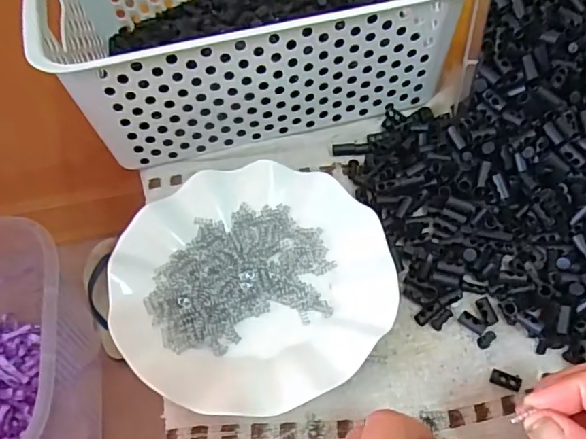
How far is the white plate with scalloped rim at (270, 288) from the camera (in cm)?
36.0
